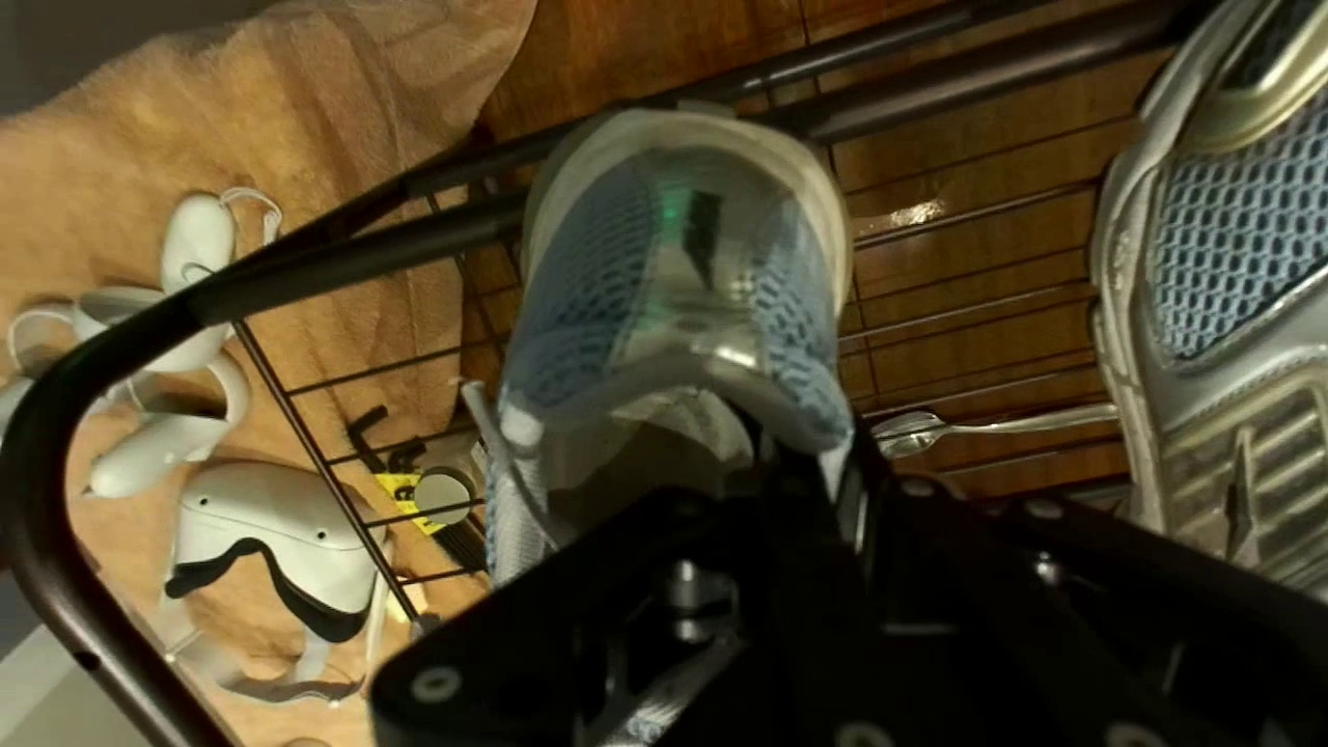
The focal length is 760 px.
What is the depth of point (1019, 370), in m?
0.578
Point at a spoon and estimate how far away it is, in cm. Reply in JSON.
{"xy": [906, 434], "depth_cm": 60.4}
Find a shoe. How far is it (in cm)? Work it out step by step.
Position in the image: (689, 245)
Edges: (508, 347), (836, 345)
Span in pixels = √((836 - 508)² + (347 - 345)²) = 328 px
Real span ≈ 6.2 cm
Distance = focal length · real span / span in pixels = 760 · 6.2 / 328 = 14.4 cm
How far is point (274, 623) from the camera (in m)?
0.767
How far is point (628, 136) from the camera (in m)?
0.167
